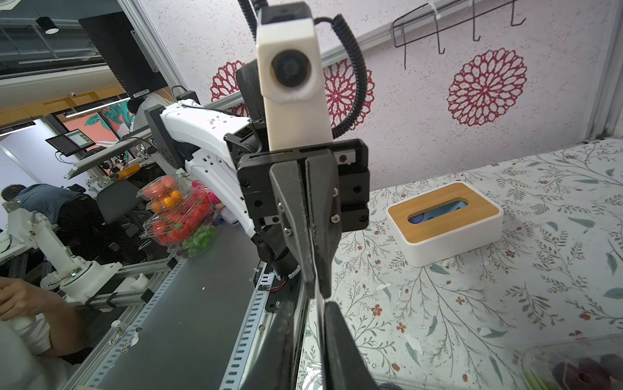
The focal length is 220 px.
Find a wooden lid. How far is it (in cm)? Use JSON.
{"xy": [479, 209], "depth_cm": 40.7}
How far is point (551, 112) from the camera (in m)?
0.56
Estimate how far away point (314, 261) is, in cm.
11.4
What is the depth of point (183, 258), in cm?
76.0
